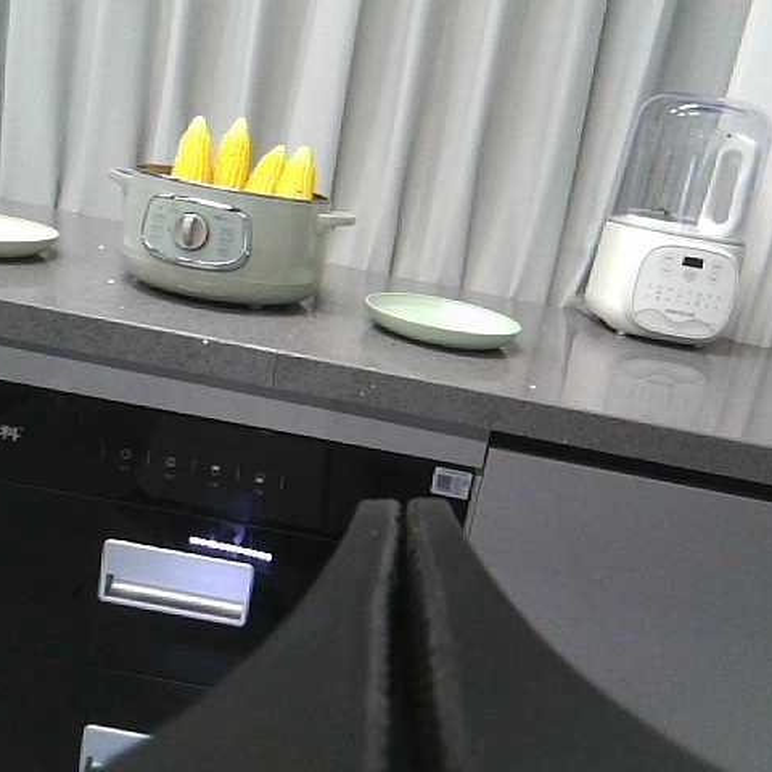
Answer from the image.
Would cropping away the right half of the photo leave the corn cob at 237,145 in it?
yes

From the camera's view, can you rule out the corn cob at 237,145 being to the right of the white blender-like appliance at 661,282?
yes

